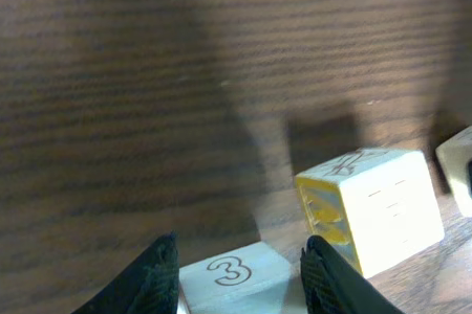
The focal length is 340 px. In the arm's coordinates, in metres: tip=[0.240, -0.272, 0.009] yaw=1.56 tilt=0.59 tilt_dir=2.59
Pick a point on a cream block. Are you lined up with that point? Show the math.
Cream block: at (385, 207)
Going straight down, the gripper lands at: (219, 236)
Offset right in the picture: about 0.042 m
Offset up in the picture: about 0.012 m
Picture right, in the arm's axes = (cos(yaw), sin(yaw)) = (cos(1.56), sin(1.56)) = (0.011, 1.000)
Picture up, in the arm's axes = (-sin(yaw), cos(yaw)) = (-1.000, 0.011)
Move = offset right * picture right + offset up * picture up = 0.042 * (0.011, 1.000) + 0.012 * (-1.000, 0.011) = (-0.012, 0.042) m
New position = tip + move = (0.240, -0.272) + (-0.012, 0.042) = (0.228, -0.230) m
Distance to move = sqrt((-0.012)^2 + 0.042^2) = 0.044 m
Lined up (within 0.02 m)? 0.044 >= 0.02, so no
